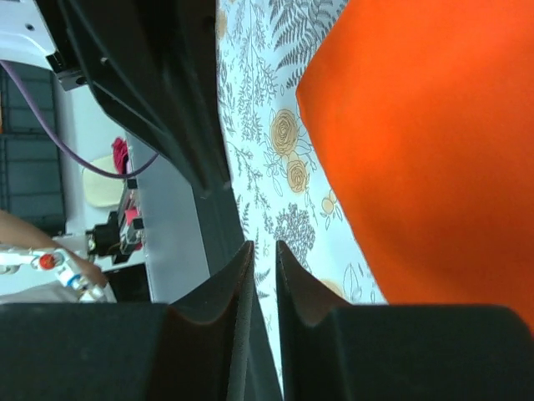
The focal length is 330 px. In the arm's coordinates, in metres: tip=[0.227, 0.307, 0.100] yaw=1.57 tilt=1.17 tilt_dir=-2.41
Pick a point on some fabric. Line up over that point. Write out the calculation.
Fabric: pixel (415, 91)
Spot straight below the gripper: (364, 231)
Offset right in the image ≈ 0.032 m
Offset up in the image ≈ 0.070 m
Image right, in the arm's axes = (cos(yaw), sin(yaw)) = (cos(1.57), sin(1.57)) = (0.001, 1.000)
Image up, in the arm's axes = (-sin(yaw), cos(yaw)) = (-1.000, 0.001)
Move = offset right × image right + offset up × image up = 0.032 × (0.001, 1.000) + 0.070 × (-1.000, 0.001) = (-0.070, 0.032) m
New position = tip + move = (0.227, 0.307) + (-0.070, 0.032) = (0.157, 0.339) m
Distance to move = √((-0.070)² + 0.032²) = 0.077 m
Already lined up (within 0.02 m)? 0.077 ≥ 0.02, so no
